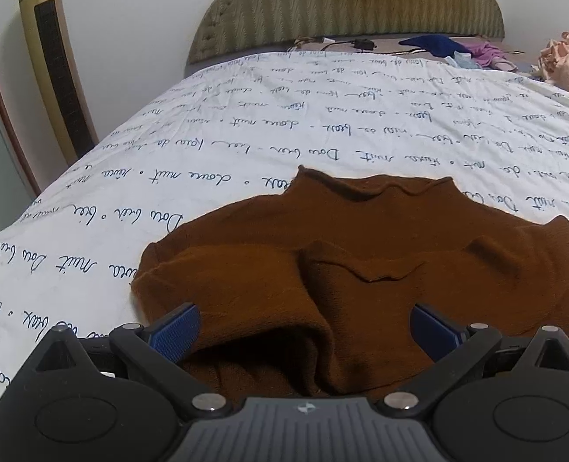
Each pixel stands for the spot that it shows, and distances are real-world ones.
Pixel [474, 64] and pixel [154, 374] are 120.3 centimeters apart.
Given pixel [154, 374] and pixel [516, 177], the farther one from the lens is pixel [516, 177].
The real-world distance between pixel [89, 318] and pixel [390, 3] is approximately 159.9 centimeters.
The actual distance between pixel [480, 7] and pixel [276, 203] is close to 205.5 centimeters.
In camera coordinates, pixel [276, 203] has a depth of 30.6 centimeters.
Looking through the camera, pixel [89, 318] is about 22.5 centimeters away.
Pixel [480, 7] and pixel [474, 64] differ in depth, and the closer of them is pixel [474, 64].
